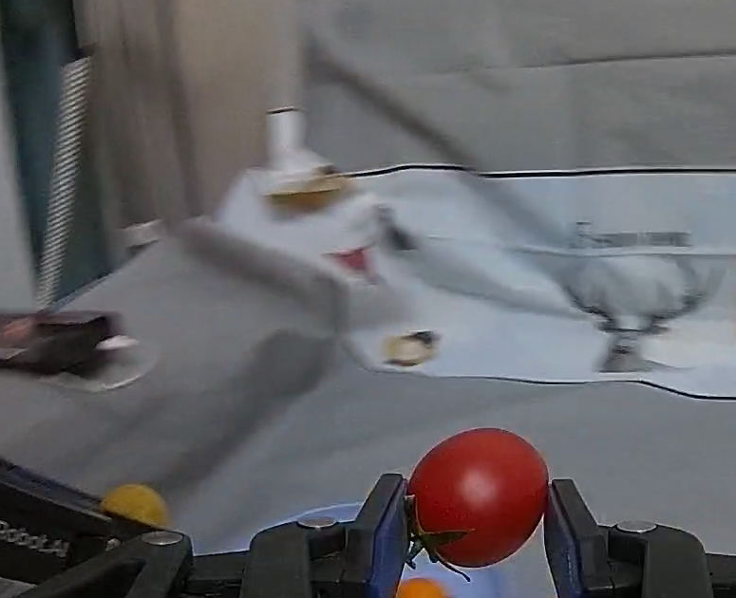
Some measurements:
From the lens, the red tomato near (479, 495) is about 130 mm away.
Looking at point (273, 30) and point (502, 498), the camera sits closer to point (502, 498).
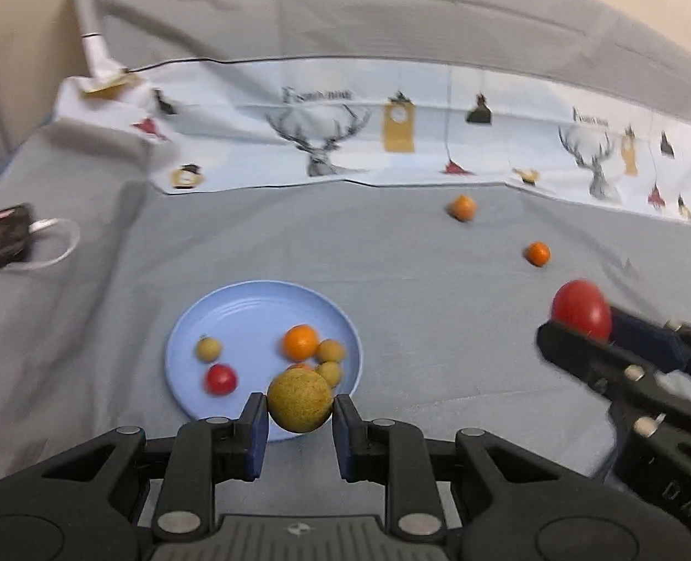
From the lens, the yellow fruit near (300, 400) is about 130 mm away.
Looking at point (244, 83) and the blue plate near (259, 310), the camera sits closer to the blue plate near (259, 310).
